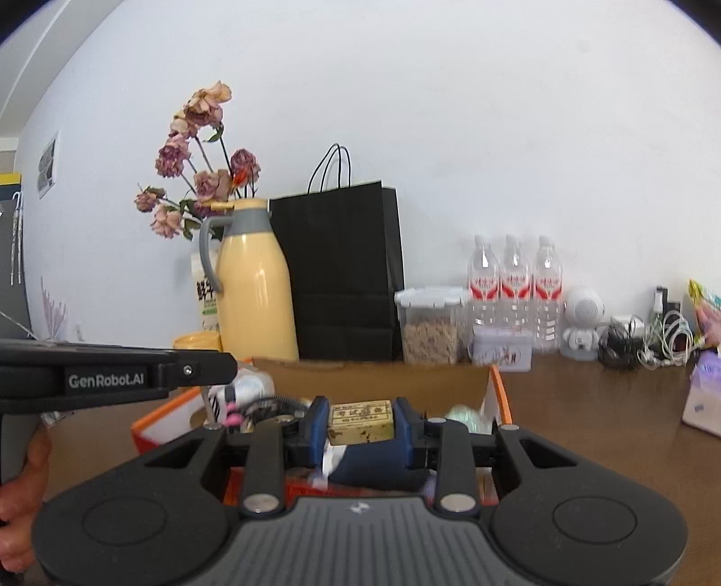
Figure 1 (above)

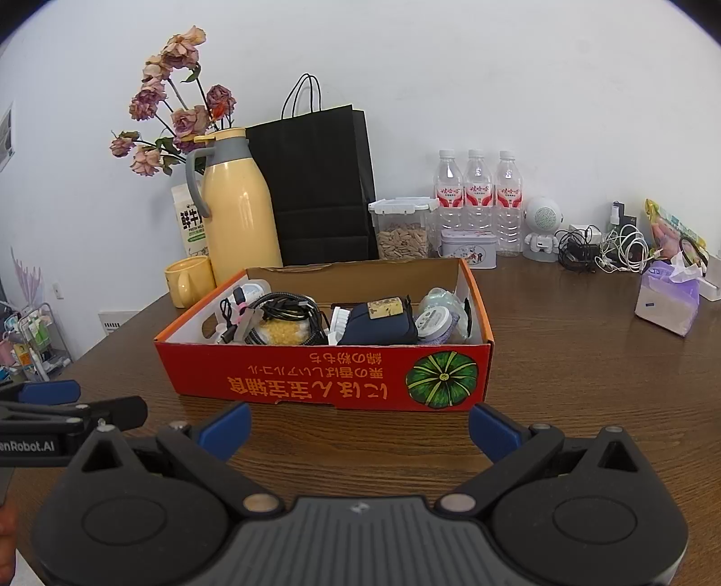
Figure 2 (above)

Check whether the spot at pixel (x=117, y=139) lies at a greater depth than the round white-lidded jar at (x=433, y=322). Yes.
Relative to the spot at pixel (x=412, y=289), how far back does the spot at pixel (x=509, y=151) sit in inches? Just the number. 5.0
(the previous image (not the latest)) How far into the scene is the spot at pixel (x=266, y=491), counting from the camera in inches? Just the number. 2.4
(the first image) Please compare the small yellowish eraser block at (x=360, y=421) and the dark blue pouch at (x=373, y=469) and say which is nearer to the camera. small yellowish eraser block
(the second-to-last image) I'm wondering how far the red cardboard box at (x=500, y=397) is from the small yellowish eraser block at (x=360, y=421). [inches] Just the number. 8.6
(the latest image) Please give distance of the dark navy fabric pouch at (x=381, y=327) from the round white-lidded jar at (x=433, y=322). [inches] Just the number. 2.1
